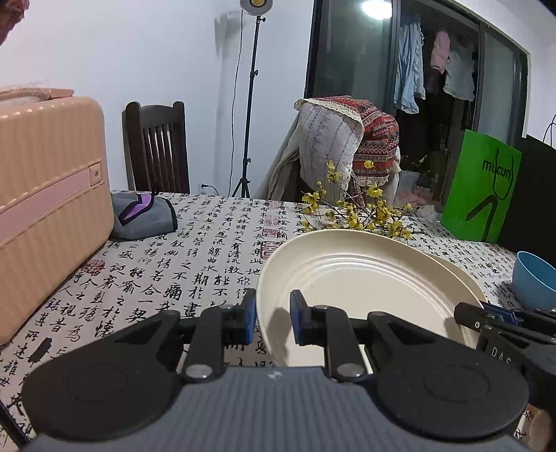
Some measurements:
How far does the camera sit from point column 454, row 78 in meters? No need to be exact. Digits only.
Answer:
2.12
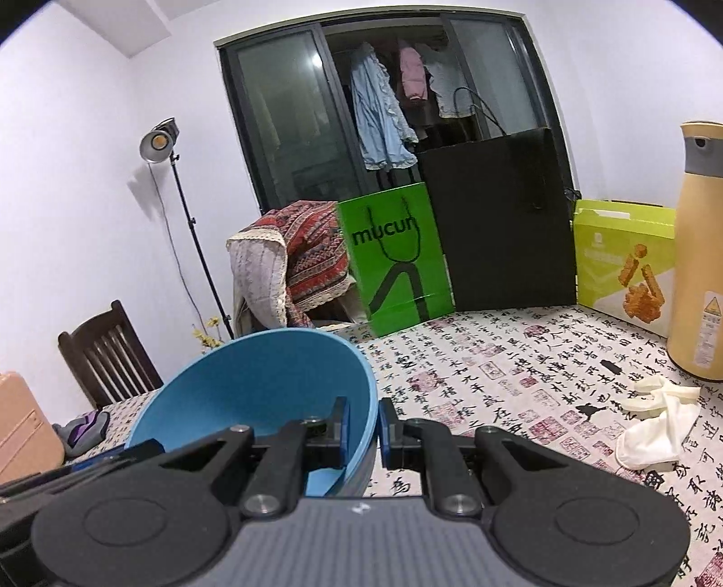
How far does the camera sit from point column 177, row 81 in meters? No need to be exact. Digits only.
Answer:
1.49
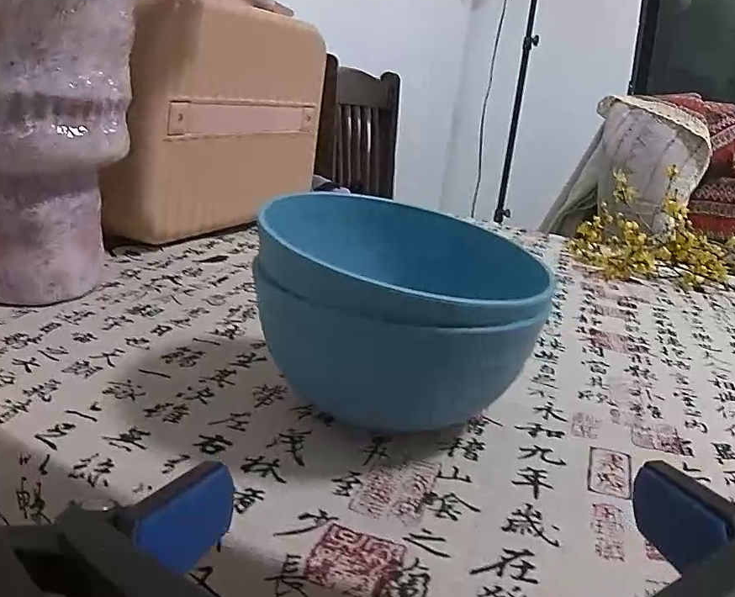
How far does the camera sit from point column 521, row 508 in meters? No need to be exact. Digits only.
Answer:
0.26
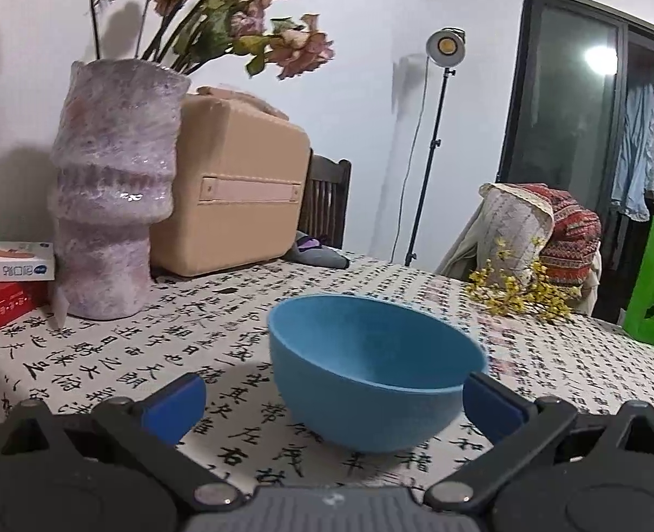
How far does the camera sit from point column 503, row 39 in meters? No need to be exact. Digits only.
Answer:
1.93
